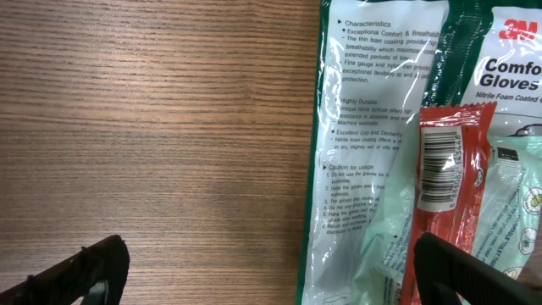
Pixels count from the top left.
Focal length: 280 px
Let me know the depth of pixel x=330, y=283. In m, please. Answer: I'd say 0.152 m.
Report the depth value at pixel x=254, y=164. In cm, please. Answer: 15.1 cm from the camera.
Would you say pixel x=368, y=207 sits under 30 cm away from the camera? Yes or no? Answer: yes
